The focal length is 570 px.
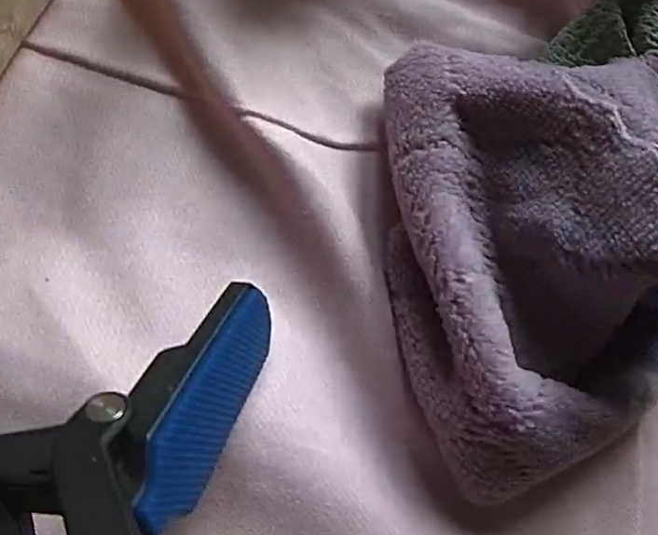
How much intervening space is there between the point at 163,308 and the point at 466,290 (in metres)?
0.07

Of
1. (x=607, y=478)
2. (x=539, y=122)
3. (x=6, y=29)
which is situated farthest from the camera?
(x=607, y=478)

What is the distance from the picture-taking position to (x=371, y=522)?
12.6cm

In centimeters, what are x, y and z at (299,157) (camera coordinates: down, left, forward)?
(-2.6, 0.7, 13.7)

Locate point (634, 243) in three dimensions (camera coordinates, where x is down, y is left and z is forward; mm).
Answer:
(-3, -69, 117)

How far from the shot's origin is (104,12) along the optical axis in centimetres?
13.2

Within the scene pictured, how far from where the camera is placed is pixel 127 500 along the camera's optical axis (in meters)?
0.07

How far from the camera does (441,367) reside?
13.2 centimetres

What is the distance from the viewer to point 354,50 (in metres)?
0.15

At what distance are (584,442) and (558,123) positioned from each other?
8.0 cm

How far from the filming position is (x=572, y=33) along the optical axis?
6.17 inches

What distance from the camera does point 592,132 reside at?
0.410 ft

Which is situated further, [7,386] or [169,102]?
[169,102]

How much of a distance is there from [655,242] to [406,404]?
0.07 metres

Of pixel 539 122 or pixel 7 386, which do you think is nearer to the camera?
pixel 7 386

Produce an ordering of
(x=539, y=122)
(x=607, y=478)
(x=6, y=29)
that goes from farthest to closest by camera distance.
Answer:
1. (x=607, y=478)
2. (x=539, y=122)
3. (x=6, y=29)

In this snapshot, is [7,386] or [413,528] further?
[413,528]

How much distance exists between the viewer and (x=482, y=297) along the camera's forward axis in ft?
0.41

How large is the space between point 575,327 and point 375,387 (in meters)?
0.05

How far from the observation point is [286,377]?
13.0 cm

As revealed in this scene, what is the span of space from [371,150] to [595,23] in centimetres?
8.5

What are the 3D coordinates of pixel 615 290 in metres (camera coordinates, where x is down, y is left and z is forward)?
(0.007, -0.065, 0.121)

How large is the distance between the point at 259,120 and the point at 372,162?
32 mm
